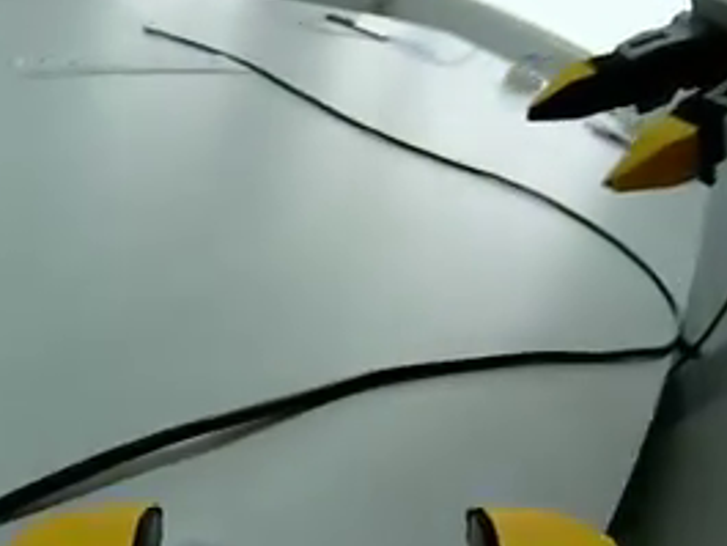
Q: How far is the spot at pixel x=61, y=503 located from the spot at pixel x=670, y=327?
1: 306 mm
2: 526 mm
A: 2
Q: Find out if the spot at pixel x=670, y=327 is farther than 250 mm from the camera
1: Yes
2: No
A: 1
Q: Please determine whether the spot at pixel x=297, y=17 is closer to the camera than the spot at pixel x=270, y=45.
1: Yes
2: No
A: 2
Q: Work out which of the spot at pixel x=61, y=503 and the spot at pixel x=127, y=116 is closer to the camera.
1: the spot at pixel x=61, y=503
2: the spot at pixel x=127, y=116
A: 1
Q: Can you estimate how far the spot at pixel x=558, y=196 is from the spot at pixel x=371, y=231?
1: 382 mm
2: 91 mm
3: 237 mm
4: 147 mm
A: 1
